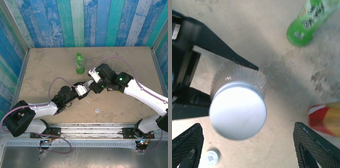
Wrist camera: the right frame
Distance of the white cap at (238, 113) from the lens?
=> Around 8.8 centimetres.
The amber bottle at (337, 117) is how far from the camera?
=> Around 23.7 centimetres.
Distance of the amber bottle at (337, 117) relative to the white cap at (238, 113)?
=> Around 21.2 centimetres.
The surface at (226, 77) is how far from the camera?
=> Around 13.1 centimetres.
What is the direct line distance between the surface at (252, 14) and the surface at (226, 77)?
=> Around 31.3 centimetres.
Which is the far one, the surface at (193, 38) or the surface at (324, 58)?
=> The surface at (324, 58).
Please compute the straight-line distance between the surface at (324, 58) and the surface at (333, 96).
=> Around 10.3 centimetres.
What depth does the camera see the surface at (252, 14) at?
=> Around 38.0 centimetres.
